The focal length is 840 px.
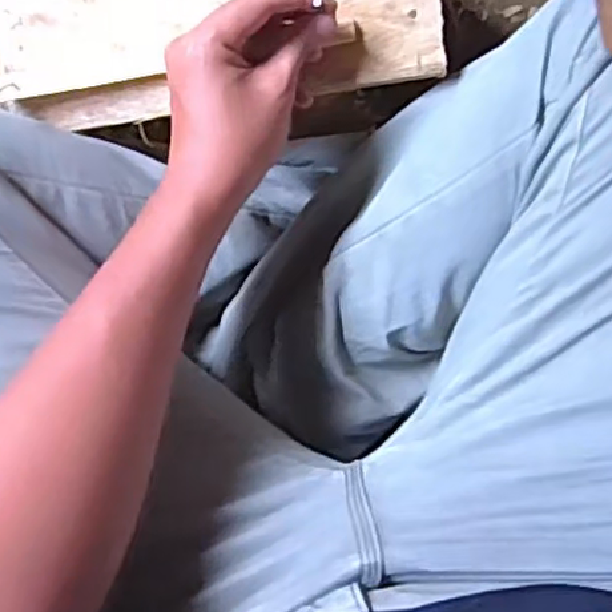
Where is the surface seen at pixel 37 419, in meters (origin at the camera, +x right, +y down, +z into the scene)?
(-0.113, 0.045, 0.384)

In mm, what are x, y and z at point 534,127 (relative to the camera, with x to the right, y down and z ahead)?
(127, -99, 450)

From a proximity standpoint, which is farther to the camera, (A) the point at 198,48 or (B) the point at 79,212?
(B) the point at 79,212

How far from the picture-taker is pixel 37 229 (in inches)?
18.33

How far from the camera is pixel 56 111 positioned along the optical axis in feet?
1.71

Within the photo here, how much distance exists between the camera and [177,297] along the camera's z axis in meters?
0.43

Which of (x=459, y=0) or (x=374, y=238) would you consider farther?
(x=459, y=0)

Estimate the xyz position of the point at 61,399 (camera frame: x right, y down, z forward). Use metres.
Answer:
(-0.105, 0.038, 0.390)

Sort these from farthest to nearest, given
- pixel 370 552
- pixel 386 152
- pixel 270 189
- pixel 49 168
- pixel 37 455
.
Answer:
pixel 270 189, pixel 386 152, pixel 49 168, pixel 370 552, pixel 37 455

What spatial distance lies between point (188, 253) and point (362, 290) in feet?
0.42

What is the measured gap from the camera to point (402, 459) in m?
0.46

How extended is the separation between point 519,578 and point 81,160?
32.3 centimetres

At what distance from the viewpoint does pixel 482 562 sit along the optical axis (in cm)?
43.5

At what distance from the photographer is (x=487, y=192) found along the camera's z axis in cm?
47.4

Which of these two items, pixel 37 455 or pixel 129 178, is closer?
pixel 37 455

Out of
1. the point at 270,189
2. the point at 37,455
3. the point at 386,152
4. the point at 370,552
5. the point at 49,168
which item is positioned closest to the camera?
the point at 37,455

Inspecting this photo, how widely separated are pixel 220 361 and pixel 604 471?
0.23 metres

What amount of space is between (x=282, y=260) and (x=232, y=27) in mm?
158

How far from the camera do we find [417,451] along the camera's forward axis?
463mm

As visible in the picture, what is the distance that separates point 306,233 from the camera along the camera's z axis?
535mm

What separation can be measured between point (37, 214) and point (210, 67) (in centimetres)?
12.5

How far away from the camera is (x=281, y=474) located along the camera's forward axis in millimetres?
483

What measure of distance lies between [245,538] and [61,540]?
112mm
